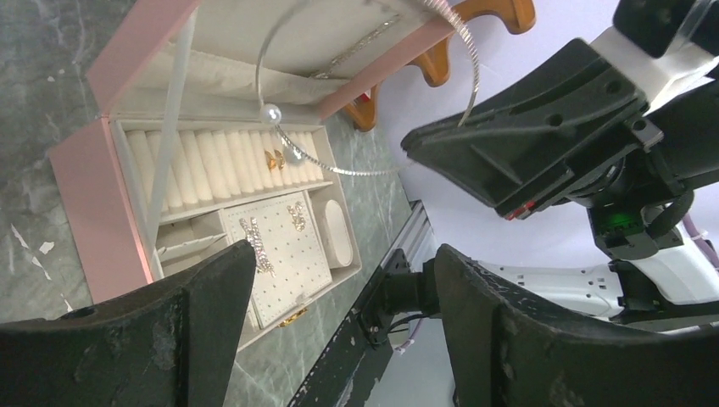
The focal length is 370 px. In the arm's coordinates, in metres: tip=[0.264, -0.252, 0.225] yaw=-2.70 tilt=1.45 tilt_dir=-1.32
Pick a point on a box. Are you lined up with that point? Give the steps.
Box: pixel (128, 259)
Spot straight below the gripper: (91, 301)
Error right in the picture: about -0.013 m, after correcting for the viewing angle (in raw pixels, the point is right of the landing spot)
Error up in the picture: about 0.017 m
Picture right, in the arm's axes = (cos(yaw), sin(yaw)) = (cos(-2.70), sin(-2.70)) = (-0.904, -0.427)
Picture up, in the arm's axes = (-sin(yaw), cos(yaw)) = (0.427, -0.904)
Move = error right * picture right + error up * picture up = -0.013 * (-0.904, -0.427) + 0.017 * (0.427, -0.904) = (0.019, -0.010) m
Goal = tip + move = (0.264, -0.252) + (0.019, -0.010) = (0.283, -0.262) m
Distance to move = sqrt(0.019^2 + (-0.010)^2) = 0.021 m
Lined up (within 0.02 m)? 0.021 >= 0.02, so no
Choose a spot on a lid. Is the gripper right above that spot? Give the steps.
Lid: pixel (340, 31)
Spot straight below the gripper: (91, 301)
Error right in the picture: about 0.037 m
Error up in the picture: about 0.196 m
Picture right, in the arm's axes = (cos(yaw), sin(yaw)) = (cos(-2.70), sin(-2.70)) = (-0.904, -0.427)
Picture up, in the arm's axes = (-sin(yaw), cos(yaw)) = (0.427, -0.904)
Move = error right * picture right + error up * picture up = 0.037 * (-0.904, -0.427) + 0.196 * (0.427, -0.904) = (0.050, -0.193) m
Goal = tip + move = (0.264, -0.252) + (0.050, -0.193) = (0.314, -0.445) m
Distance to move = sqrt(0.050^2 + (-0.193)^2) = 0.199 m
Lined up (within 0.02 m)? 0.199 >= 0.02, so no
